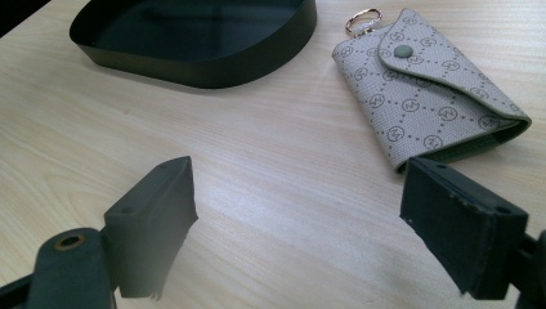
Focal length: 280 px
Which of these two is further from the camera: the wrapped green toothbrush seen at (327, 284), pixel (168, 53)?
not visible
Quick one: pixel (308, 243) nearer the lens than pixel (207, 18)?
yes
Range to the grey key pouch seen at (430, 97)?
14.9 centimetres
